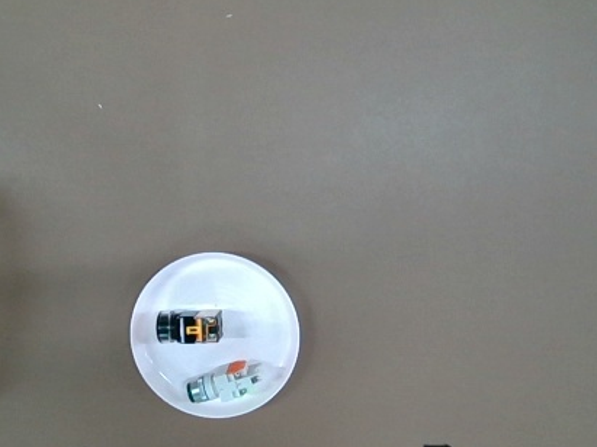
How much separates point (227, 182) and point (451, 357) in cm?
31.3

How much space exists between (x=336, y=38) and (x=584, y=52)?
261 millimetres

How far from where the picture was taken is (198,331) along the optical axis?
0.580 m

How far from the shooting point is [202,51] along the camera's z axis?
1.980ft

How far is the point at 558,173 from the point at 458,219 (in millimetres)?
117

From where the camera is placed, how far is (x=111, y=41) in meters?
0.604

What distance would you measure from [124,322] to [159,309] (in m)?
0.045

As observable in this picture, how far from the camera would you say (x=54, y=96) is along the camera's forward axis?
60.9cm

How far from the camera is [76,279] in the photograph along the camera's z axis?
0.620 metres

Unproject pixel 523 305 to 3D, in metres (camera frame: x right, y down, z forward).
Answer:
(0.247, 0.090, 0.613)

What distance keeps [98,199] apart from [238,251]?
16.4cm

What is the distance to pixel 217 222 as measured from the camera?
24.18 inches

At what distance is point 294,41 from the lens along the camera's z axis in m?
0.601

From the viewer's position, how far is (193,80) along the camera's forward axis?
606 millimetres

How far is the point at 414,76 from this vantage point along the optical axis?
23.69 inches

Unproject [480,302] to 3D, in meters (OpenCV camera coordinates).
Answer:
(0.199, 0.087, 0.614)

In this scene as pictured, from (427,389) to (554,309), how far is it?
16.4 centimetres

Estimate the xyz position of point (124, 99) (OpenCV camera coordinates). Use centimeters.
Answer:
(-18.7, -13.3, 60.8)
